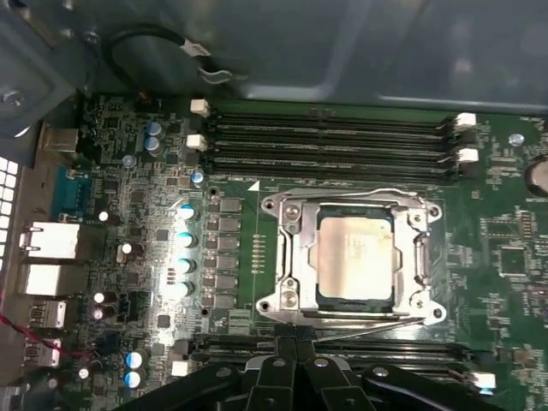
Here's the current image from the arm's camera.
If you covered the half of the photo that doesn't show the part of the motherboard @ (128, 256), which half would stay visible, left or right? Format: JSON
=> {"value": "left"}
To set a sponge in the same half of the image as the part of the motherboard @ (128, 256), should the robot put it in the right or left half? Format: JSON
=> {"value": "left"}
